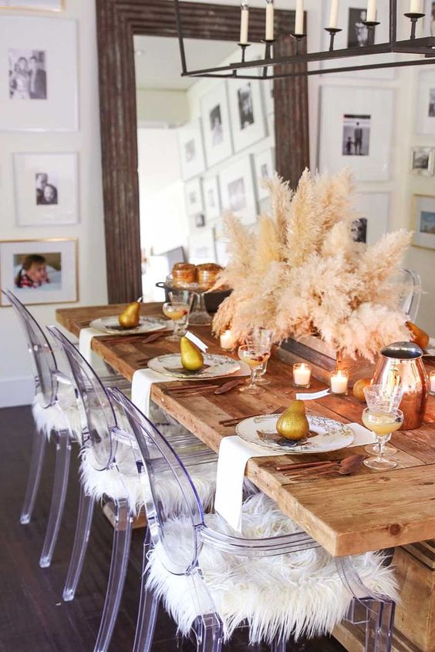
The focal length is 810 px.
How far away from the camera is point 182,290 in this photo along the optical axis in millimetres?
3537

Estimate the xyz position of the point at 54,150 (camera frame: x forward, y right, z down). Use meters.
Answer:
(4.61, -0.93, -1.00)

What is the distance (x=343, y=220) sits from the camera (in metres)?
2.67

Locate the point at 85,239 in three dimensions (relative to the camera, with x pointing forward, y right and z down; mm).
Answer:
(4766, -774, -511)

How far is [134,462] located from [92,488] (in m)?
0.16

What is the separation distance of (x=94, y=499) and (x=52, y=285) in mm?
2277

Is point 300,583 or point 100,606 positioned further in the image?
point 100,606

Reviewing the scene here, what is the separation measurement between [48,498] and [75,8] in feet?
8.84

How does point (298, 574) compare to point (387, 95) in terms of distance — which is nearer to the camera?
point (298, 574)

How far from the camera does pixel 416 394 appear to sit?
214cm

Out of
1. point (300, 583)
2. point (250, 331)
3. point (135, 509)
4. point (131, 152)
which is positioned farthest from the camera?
point (131, 152)

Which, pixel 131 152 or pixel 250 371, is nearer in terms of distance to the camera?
pixel 250 371

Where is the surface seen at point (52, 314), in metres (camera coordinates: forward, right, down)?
(4.77, -0.97, -0.07)

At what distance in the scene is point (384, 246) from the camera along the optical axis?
251cm

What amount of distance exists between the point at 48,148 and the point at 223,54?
1189 mm

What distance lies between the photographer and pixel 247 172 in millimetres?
5023

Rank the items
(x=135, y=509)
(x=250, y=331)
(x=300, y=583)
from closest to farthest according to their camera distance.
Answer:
1. (x=300, y=583)
2. (x=135, y=509)
3. (x=250, y=331)

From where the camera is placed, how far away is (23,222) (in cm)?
461

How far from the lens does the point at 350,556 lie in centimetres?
195

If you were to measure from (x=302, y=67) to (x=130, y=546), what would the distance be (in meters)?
3.12

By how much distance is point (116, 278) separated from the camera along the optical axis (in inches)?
187

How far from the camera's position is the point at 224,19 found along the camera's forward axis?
15.6 ft

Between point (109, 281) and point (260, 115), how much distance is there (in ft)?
4.60
